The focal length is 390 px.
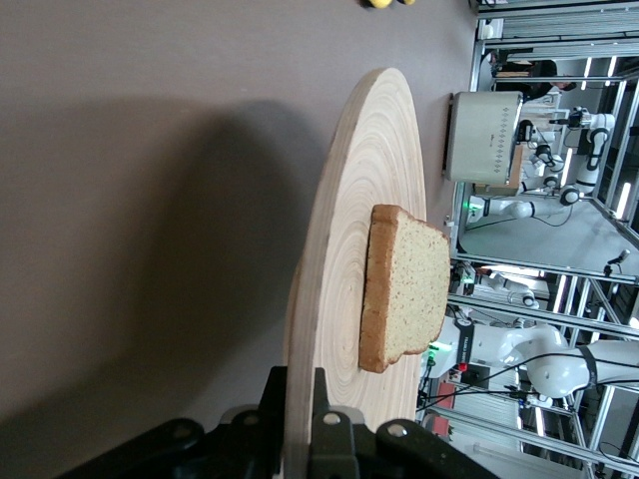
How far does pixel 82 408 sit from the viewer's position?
0.151 m

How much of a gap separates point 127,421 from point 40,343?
0.204ft

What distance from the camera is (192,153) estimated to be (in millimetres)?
188

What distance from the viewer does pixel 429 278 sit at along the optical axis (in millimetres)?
265

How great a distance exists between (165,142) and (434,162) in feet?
2.861

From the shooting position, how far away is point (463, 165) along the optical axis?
3.571 feet

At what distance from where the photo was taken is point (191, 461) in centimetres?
10.6

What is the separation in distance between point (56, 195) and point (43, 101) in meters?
0.030

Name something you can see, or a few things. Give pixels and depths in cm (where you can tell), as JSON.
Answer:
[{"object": "bread", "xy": [404, 283], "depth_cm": 23.6}, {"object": "plate", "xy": [339, 229]}]

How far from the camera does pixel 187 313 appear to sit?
20.1cm

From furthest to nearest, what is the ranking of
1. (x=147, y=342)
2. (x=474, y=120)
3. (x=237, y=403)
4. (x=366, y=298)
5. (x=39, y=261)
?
1. (x=474, y=120)
2. (x=237, y=403)
3. (x=366, y=298)
4. (x=147, y=342)
5. (x=39, y=261)

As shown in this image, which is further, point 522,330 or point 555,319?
point 555,319

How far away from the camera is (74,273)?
141mm

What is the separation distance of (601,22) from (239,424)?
2.182 m

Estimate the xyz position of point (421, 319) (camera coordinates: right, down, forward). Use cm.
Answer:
(6.8, 5.2, 26.7)

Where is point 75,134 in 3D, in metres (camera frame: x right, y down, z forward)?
(-0.086, -0.038, 0.134)

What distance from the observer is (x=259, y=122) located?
23.6 cm

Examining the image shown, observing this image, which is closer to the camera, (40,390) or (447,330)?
(40,390)
